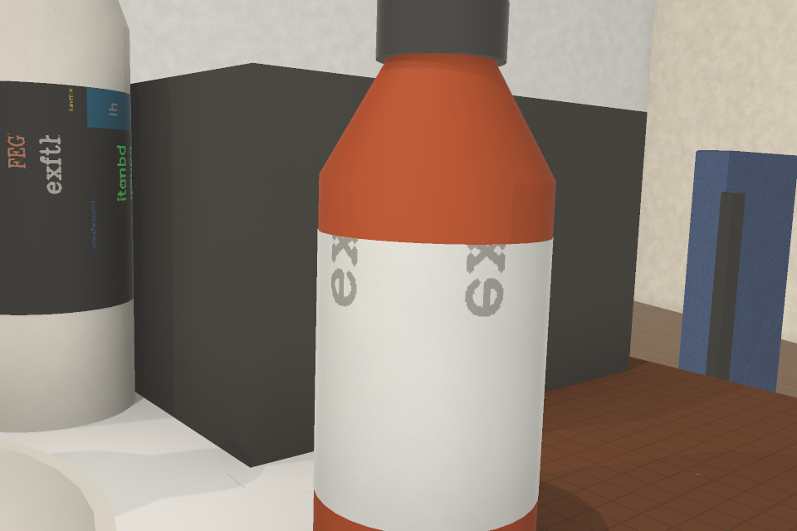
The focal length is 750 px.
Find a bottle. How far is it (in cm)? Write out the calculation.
Location: (432, 287)
Opposite edges: (317, 263), (551, 267)
Apparent size = √((551 − 317)² + (267 − 263)²) = 234 px
Actual size ≈ 5.2 cm
Distance from the camera = focal length × actual size / apparent size = 750 × 5.2 / 234 = 16.7 cm
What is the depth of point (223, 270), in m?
0.235
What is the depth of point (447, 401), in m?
0.155
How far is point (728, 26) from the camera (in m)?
4.013
